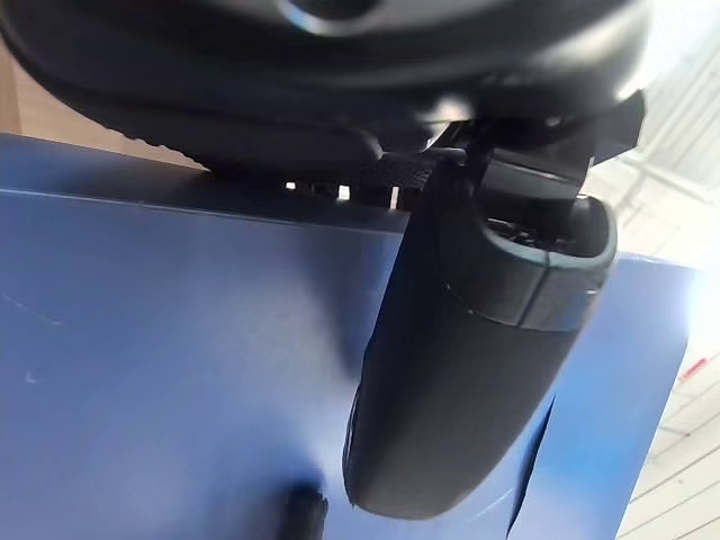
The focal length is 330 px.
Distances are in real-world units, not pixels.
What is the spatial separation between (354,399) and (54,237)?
91 millimetres

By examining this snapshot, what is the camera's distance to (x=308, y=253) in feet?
0.300

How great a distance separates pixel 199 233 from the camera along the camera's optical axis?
91mm

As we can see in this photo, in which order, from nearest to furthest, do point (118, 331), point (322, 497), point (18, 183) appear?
point (18, 183)
point (118, 331)
point (322, 497)

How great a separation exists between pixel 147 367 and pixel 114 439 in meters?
0.028

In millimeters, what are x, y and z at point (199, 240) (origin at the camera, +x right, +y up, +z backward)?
(-47, 13, -92)

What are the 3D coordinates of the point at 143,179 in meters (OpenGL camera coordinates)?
(-0.064, 0.030, -0.095)

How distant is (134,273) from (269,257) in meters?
0.039

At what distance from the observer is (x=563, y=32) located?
0.037 meters

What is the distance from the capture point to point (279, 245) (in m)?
0.092

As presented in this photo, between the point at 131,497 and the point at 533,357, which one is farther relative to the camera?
the point at 131,497

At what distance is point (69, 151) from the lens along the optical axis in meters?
0.100

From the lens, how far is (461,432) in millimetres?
61

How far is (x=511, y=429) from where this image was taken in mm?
65

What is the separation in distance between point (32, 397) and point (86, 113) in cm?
8.8

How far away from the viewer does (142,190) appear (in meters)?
0.091

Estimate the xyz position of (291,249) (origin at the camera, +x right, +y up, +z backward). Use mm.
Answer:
(-22, 10, -92)

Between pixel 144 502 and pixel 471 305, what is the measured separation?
15.7cm

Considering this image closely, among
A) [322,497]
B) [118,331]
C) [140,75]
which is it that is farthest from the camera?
[322,497]

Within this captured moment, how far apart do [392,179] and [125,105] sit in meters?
0.062

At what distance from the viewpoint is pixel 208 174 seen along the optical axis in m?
0.104

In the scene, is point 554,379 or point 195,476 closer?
point 554,379

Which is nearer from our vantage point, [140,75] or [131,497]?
[140,75]
